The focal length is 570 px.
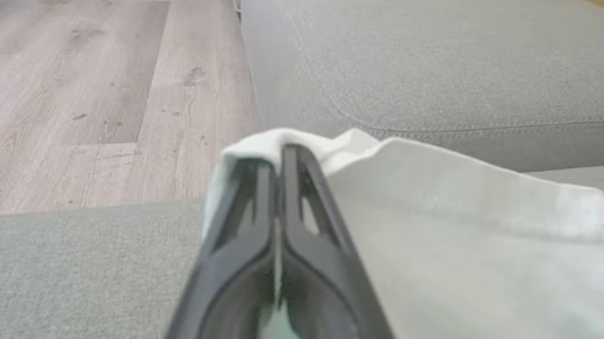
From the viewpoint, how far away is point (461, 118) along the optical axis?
1.867 feet

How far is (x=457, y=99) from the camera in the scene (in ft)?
1.931

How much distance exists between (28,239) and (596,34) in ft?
2.374

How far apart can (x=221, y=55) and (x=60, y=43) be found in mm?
533

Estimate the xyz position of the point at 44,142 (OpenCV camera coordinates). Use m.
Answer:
(-0.552, -0.059, 1.189)

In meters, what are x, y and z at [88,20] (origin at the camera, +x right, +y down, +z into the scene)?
(-0.764, -0.535, 1.956)

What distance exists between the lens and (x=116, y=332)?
0.267 m

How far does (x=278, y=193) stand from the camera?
0.303 feet

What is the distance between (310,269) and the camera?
0.078m

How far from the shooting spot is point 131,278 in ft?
0.997

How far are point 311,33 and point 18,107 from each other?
0.883m

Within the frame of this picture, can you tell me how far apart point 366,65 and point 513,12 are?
0.302m

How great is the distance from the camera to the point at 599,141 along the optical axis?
582mm

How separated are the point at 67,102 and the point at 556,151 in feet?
3.771

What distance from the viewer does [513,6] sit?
2.760 feet

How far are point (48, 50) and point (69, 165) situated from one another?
0.752 m

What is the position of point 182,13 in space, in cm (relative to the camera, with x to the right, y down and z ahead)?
(-44.5, -58.6, 206.1)

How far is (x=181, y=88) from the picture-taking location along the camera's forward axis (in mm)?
1453

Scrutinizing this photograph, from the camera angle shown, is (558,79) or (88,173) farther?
(88,173)
